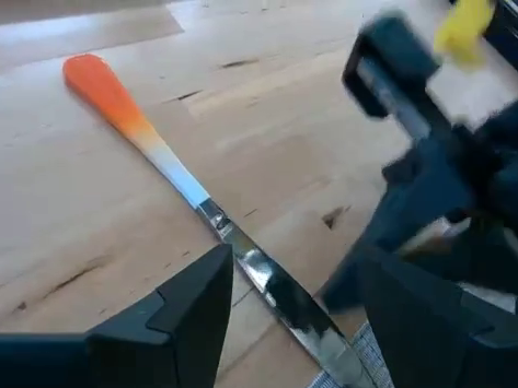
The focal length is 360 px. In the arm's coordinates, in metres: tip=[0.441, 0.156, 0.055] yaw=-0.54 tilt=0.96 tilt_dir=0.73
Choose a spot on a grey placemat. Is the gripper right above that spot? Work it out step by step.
Grey placemat: pixel (371, 360)
Spot straight below the gripper: (232, 308)
Offset right in the picture: about 0.071 m
Offset up in the picture: about -0.017 m
Picture right, in the arm's axes = (cos(yaw), sin(yaw)) = (cos(-0.54), sin(-0.54)) = (0.858, -0.514)
Picture up, in the arm's axes = (-sin(yaw), cos(yaw)) = (0.514, 0.858)
Move = offset right * picture right + offset up * picture up = 0.071 * (0.858, -0.514) + (-0.017) * (0.514, 0.858) = (0.052, -0.051) m
New position = tip + move = (0.441, 0.156) + (0.052, -0.051) = (0.493, 0.105) m
Distance to move = sqrt(0.052^2 + (-0.051)^2) = 0.073 m
Lined up (within 0.02 m)? 0.073 >= 0.02, so no
